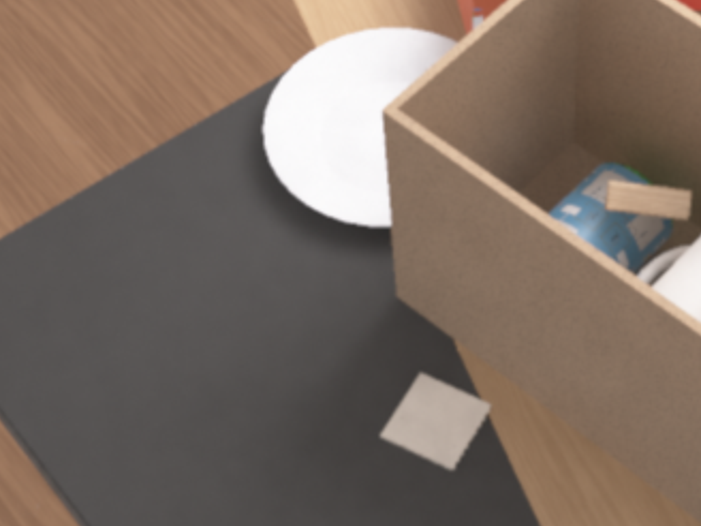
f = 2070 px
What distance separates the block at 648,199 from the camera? 143 centimeters
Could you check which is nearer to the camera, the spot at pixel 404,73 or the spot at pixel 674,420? The spot at pixel 674,420
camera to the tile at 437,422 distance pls 146 centimeters
